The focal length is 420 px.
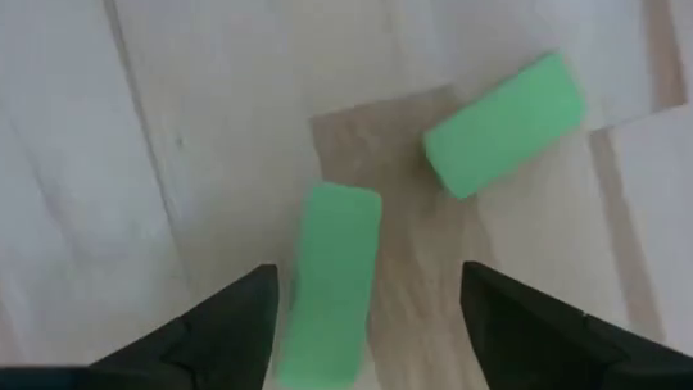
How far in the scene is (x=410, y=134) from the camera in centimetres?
12.8

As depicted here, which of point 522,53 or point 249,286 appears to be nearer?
point 249,286

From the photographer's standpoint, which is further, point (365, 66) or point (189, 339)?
point (365, 66)

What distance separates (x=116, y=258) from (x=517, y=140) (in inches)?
4.63

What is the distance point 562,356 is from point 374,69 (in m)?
0.090

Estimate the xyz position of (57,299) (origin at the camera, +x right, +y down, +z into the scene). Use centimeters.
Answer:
(-7.6, 2.7, 10.5)

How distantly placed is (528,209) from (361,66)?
7.1 cm

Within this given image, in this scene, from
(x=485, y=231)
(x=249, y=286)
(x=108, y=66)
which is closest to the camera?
(x=249, y=286)

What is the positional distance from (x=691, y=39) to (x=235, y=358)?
18.5cm

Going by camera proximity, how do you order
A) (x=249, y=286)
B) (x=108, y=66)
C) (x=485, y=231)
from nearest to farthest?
(x=249, y=286)
(x=108, y=66)
(x=485, y=231)

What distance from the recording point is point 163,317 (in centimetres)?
11.1

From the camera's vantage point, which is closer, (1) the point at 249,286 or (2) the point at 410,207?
(1) the point at 249,286

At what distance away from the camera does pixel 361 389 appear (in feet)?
0.408

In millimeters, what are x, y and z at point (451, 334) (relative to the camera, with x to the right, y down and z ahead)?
(33, 44, 131)

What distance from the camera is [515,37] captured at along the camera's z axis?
13.6 centimetres

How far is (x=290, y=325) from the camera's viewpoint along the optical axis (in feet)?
0.362

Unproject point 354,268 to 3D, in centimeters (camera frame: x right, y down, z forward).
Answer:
(0.2, 2.0, 11.3)

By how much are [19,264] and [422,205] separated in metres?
0.111

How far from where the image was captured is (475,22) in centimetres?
13.2

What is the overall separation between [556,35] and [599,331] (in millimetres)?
107

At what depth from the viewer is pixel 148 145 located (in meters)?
0.110

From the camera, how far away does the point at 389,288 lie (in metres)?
0.126

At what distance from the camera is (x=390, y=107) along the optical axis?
0.413ft
